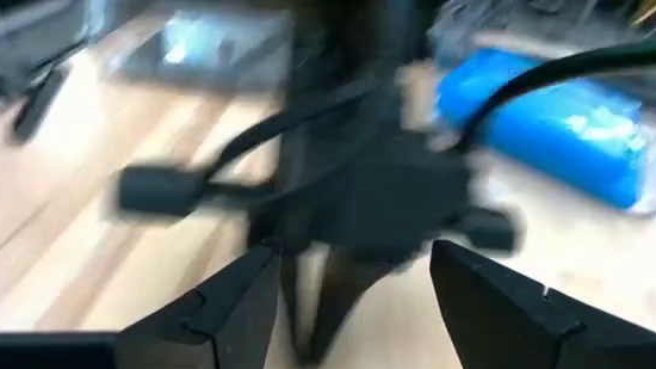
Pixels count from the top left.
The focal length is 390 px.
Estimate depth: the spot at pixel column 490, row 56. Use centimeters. 41.1 centimeters
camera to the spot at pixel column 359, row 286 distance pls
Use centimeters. 17.2 centimeters
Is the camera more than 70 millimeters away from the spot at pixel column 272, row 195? Yes
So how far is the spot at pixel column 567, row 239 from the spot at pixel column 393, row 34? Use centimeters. 23.6 centimeters
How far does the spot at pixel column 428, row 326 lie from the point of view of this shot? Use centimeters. 22.3 centimeters
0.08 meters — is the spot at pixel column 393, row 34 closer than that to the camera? No
